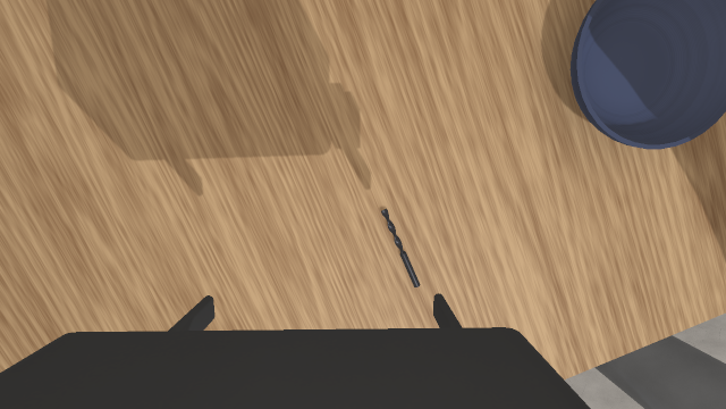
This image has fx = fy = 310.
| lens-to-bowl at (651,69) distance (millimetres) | 227 |
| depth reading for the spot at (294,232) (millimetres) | 231 |
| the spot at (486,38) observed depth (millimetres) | 221 |
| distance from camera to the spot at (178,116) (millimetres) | 216 |
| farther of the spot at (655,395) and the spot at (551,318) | spot at (655,395) |
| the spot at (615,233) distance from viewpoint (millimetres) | 247 |
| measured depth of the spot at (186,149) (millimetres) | 219 |
